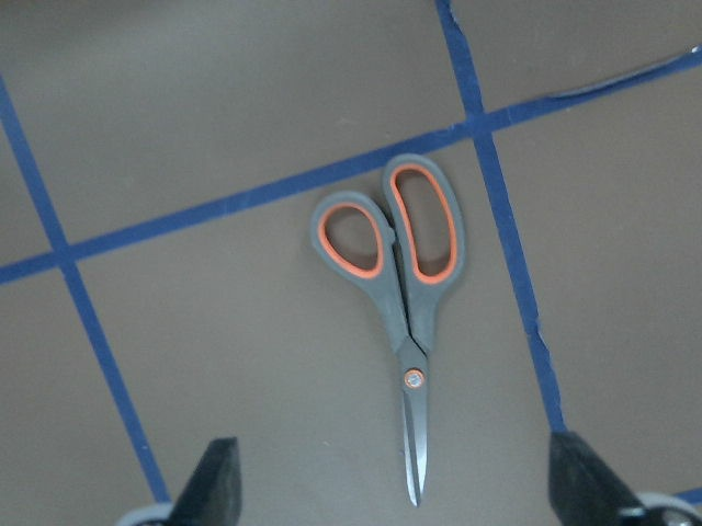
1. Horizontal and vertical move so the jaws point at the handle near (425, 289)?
0.025m right, 0.033m up
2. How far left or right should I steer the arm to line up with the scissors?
0.017m right
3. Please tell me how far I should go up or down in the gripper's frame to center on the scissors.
0.024m up
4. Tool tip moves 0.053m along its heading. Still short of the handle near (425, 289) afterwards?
yes
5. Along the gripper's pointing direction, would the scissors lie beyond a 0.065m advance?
yes
